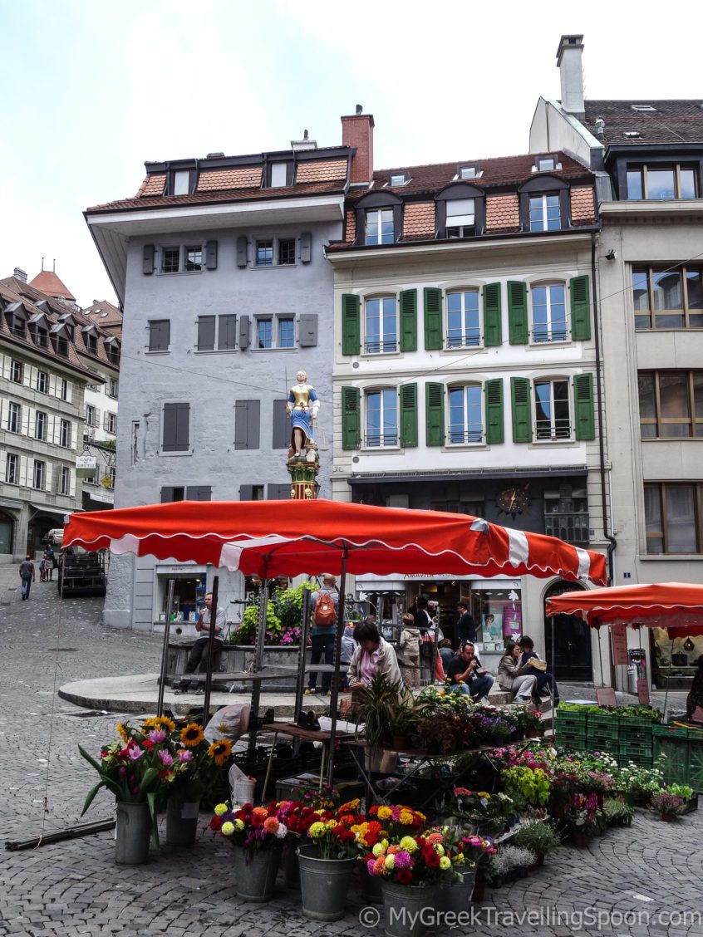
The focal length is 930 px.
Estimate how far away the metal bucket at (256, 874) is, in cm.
579.7
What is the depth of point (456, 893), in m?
5.51
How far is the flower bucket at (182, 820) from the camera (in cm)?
684.0
